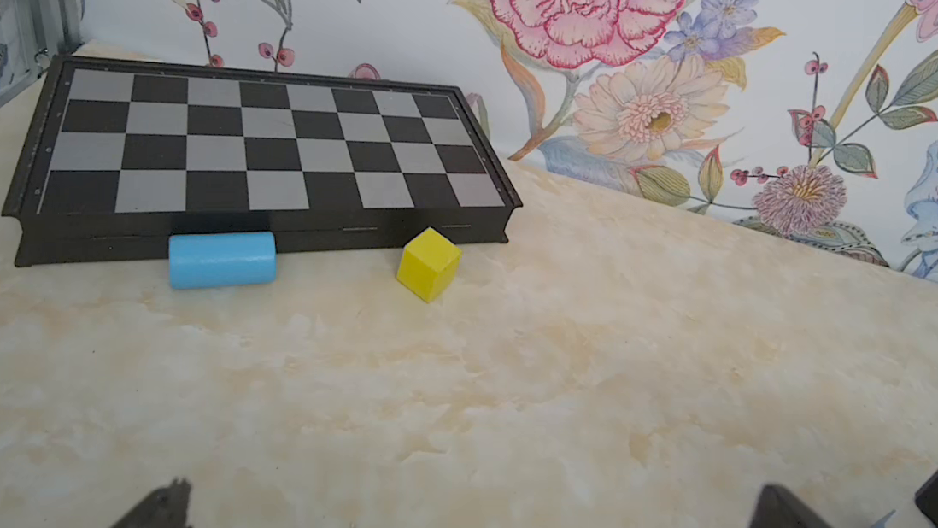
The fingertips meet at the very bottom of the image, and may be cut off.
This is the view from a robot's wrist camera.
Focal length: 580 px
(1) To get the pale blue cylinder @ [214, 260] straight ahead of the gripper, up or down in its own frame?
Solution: down
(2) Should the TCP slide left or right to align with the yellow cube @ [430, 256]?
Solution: left
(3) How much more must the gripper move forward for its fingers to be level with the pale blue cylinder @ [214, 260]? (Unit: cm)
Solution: 21.8 cm
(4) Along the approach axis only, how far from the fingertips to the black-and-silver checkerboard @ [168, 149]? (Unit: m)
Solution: 0.278 m
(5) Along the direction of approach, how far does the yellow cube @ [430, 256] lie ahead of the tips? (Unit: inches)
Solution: 10.1 in
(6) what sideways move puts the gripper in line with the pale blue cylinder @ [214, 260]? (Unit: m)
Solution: left 0.148 m
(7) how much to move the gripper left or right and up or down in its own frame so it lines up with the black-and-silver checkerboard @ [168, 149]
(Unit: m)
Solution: left 0.193 m; down 0.053 m
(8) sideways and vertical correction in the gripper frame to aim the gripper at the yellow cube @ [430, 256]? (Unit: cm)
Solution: left 2.7 cm; down 11.4 cm
